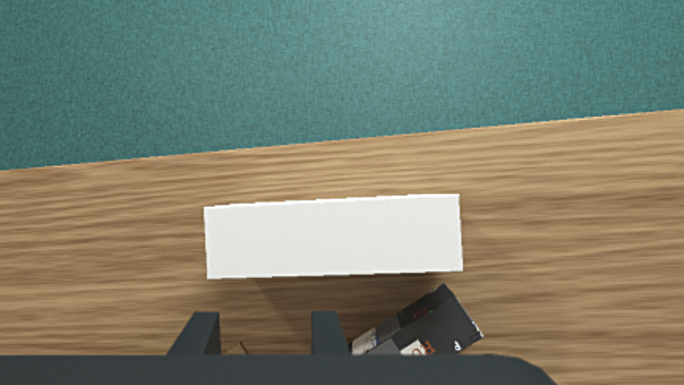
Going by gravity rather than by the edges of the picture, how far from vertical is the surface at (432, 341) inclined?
90 degrees.
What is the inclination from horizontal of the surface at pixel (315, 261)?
0 degrees.
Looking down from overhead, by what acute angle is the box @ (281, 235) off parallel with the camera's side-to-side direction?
3 degrees.
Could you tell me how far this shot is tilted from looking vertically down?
2 degrees.
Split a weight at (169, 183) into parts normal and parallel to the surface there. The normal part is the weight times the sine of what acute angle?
90 degrees.
